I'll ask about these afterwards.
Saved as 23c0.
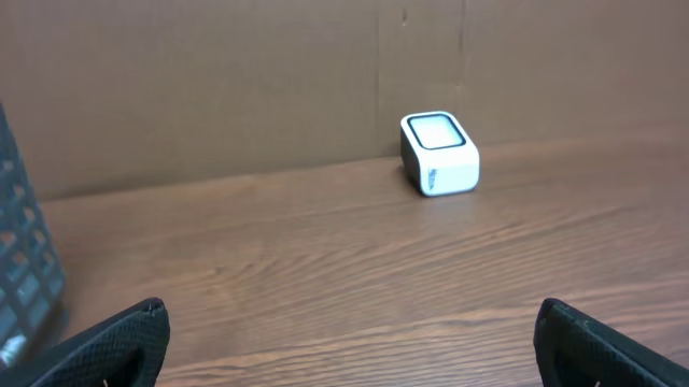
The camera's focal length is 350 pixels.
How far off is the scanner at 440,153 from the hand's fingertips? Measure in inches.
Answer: About 17.0 inches straight-line.
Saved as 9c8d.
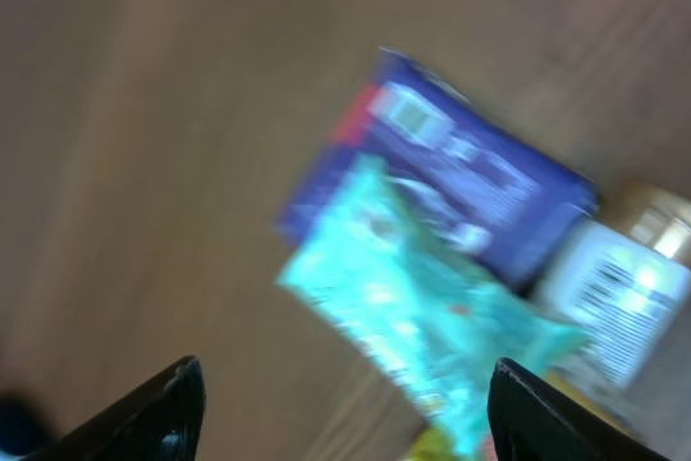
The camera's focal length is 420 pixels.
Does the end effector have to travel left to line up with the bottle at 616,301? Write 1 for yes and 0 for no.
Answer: 0
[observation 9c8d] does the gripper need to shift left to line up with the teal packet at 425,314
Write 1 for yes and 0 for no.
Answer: 0
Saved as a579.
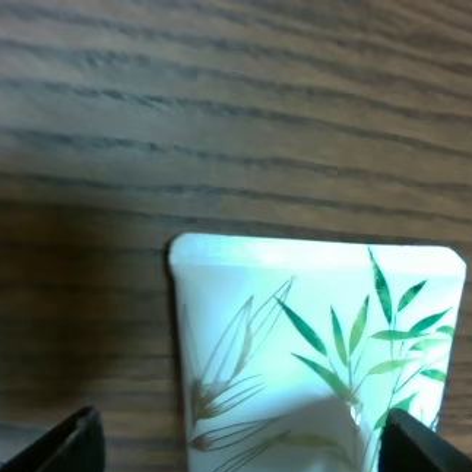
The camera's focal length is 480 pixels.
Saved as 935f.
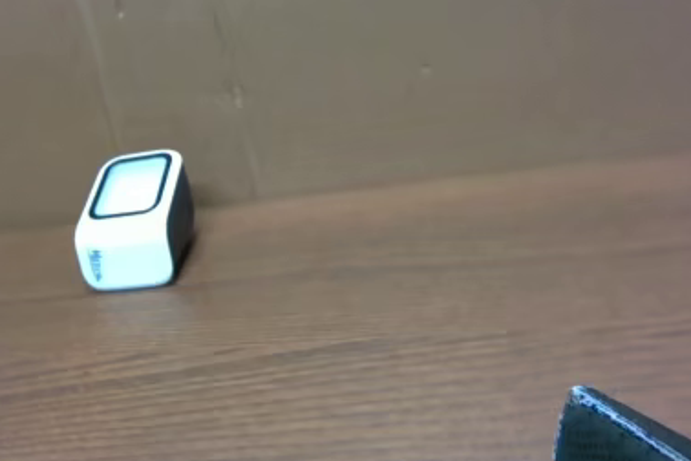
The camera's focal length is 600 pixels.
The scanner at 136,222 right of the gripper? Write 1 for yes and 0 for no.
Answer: 0
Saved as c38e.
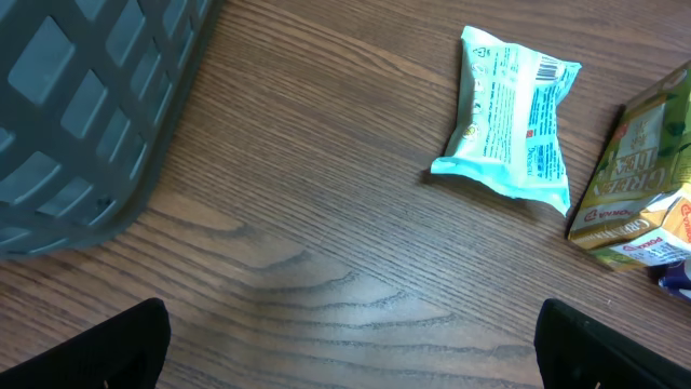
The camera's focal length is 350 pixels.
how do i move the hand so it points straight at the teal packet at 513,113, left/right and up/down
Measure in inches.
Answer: About 4.2 inches right and 0.8 inches up.
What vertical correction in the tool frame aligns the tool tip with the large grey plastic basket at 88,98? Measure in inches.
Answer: Offset is 1.9 inches up.
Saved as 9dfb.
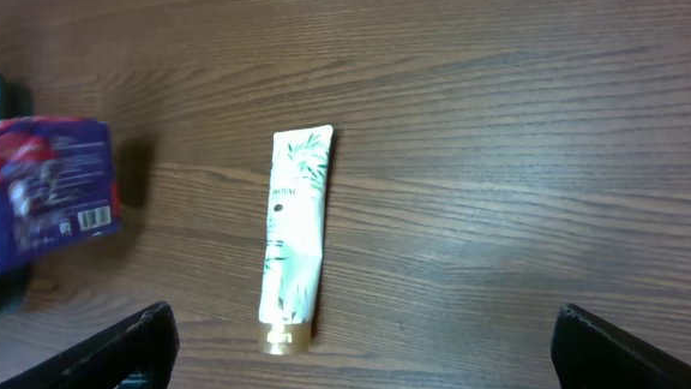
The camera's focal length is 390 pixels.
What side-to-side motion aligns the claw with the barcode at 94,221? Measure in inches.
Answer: My estimate is 10.7 inches left.
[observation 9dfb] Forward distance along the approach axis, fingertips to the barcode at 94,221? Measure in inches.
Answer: 10.3 inches from the fingertips.
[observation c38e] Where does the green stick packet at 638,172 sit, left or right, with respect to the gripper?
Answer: It's right for the green stick packet at 638,172.
